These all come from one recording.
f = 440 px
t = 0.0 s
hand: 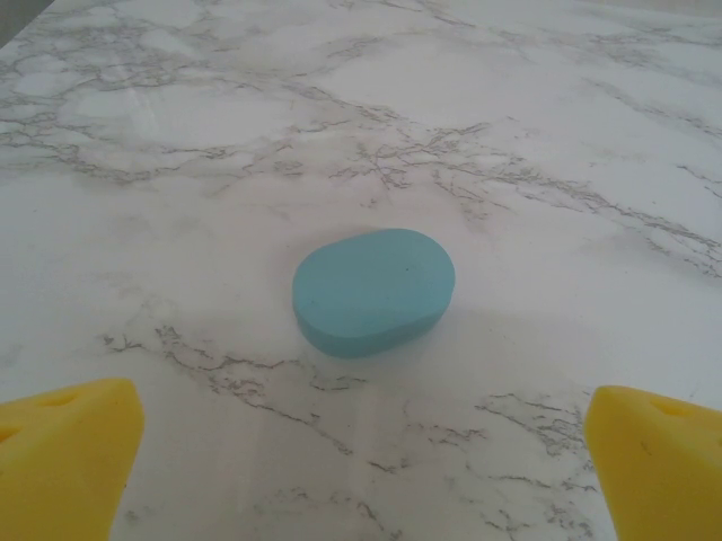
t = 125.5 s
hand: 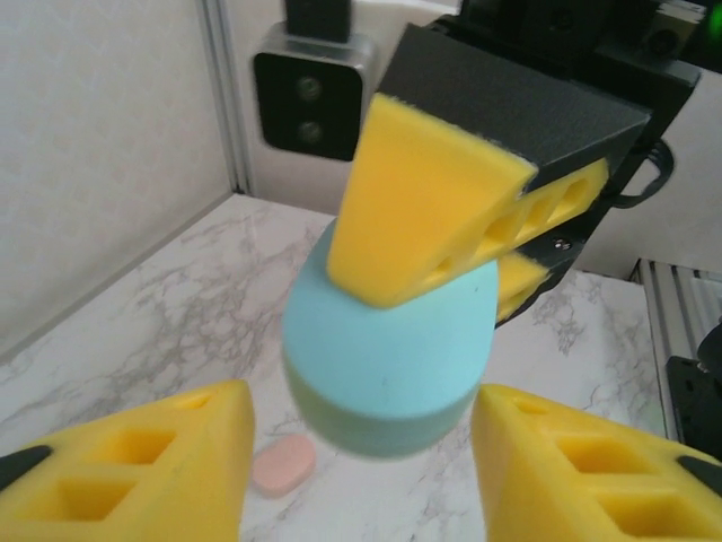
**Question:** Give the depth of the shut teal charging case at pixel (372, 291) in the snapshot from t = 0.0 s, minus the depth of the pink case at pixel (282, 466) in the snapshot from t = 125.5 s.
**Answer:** -9.8 inches.

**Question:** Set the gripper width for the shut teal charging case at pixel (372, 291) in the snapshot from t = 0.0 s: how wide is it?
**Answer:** 2.4 inches.

